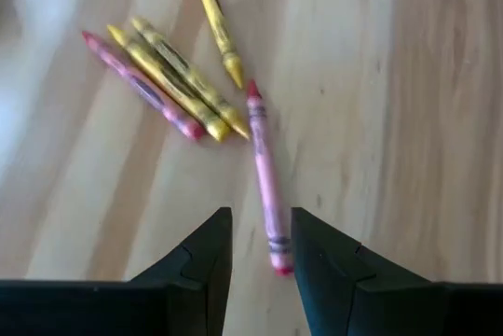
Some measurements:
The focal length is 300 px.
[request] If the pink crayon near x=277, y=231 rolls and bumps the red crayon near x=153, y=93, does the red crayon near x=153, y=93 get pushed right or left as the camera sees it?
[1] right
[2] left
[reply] [2] left
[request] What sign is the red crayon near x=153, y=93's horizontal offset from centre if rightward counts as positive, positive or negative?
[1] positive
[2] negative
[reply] [2] negative
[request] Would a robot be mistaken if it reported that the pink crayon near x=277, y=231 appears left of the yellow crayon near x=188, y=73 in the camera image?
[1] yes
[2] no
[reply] [1] yes
